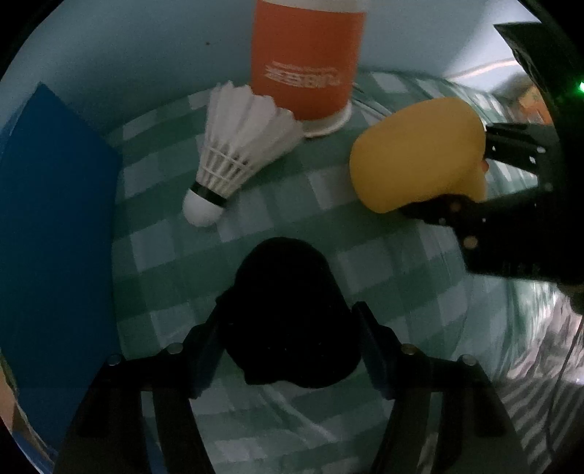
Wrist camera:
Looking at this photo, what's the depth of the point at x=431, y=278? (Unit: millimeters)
Estimated at 152mm.

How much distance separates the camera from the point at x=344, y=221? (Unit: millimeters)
Maybe 152mm.

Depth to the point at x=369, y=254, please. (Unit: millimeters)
Approximately 152mm.

